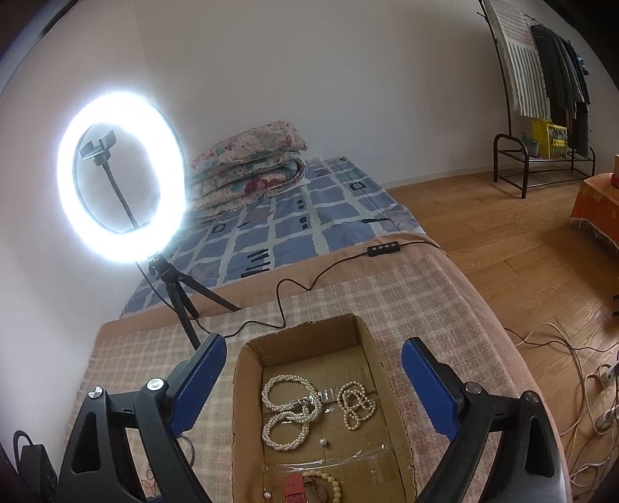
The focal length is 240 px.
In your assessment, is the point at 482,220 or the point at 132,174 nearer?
the point at 132,174

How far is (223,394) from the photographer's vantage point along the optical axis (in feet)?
1.035

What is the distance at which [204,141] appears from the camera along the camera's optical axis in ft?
4.099

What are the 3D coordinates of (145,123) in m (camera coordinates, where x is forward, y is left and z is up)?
(0.185, 0.193, 0.169)

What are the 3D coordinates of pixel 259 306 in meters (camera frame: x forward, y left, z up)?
(0.456, 0.102, -0.072)

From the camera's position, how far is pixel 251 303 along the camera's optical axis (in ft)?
1.553

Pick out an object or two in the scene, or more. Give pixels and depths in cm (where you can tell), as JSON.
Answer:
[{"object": "ring light", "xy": [119, 178]}, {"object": "open cardboard box", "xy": [247, 360], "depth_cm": 30.2}, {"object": "folded quilt", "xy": [252, 166], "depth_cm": 94.4}, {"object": "smaller pearl strand", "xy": [357, 404]}]

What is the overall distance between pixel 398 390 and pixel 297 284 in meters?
0.286

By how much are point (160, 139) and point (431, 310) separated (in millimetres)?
438

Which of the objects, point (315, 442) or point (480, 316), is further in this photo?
point (480, 316)

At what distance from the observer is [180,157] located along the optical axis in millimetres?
231

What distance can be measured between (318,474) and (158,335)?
46.8 centimetres

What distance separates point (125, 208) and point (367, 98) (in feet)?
4.820

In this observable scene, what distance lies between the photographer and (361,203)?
0.746 m

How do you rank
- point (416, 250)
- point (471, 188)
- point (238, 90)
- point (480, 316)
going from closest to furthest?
point (480, 316)
point (416, 250)
point (238, 90)
point (471, 188)

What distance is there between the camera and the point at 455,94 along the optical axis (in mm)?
1100

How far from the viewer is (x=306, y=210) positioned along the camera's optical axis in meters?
0.807

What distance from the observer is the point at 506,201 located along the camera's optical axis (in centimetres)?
105.1
